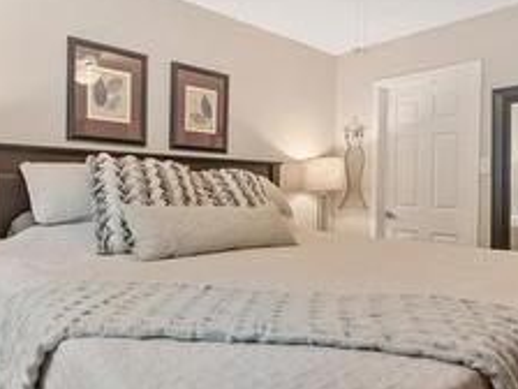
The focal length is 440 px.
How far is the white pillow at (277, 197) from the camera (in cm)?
267.4
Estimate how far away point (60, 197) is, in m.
1.984
